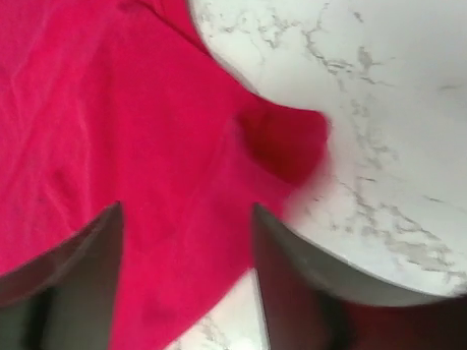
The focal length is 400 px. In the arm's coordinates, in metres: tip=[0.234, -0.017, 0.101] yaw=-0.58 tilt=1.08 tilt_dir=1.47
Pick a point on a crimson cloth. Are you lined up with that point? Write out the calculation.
Crimson cloth: pixel (113, 107)
Going straight down, the gripper lands at: (295, 200)
Offset right in the image ≈ -0.146 m
Offset up in the image ≈ 0.067 m
Image right, in the arm's axes = (cos(yaw), sin(yaw)) = (cos(-0.58), sin(-0.58)) = (0.836, -0.548)
Image up, in the arm's axes = (-sin(yaw), cos(yaw)) = (0.548, 0.836)
Move = offset right * image right + offset up * image up = -0.146 * (0.836, -0.548) + 0.067 * (0.548, 0.836) = (-0.085, 0.136) m
Target = tip + move = (0.234, -0.017) + (-0.085, 0.136) = (0.149, 0.119) m
Length of the move = sqrt((-0.085)^2 + 0.136^2) = 0.160 m
Lined up (within 0.02 m)? 0.160 >= 0.02, so no
